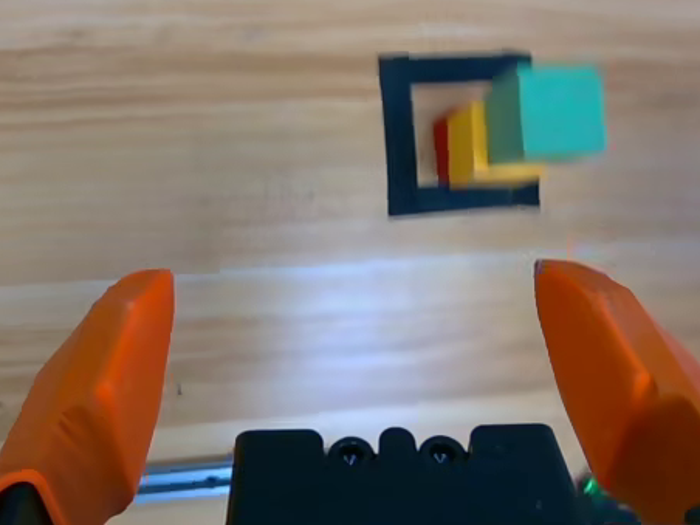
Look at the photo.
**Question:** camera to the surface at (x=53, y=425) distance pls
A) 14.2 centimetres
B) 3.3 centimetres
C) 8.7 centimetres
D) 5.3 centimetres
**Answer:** C

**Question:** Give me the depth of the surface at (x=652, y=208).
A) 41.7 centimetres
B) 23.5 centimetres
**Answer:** A

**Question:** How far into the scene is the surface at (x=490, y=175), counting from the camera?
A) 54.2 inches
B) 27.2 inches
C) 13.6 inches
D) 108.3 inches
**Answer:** C

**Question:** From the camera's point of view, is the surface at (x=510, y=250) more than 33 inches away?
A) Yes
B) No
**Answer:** B

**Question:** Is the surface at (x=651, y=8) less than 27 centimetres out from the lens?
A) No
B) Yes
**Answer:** A

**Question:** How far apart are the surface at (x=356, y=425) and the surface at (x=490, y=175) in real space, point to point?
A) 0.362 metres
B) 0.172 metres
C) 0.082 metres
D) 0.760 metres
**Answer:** B

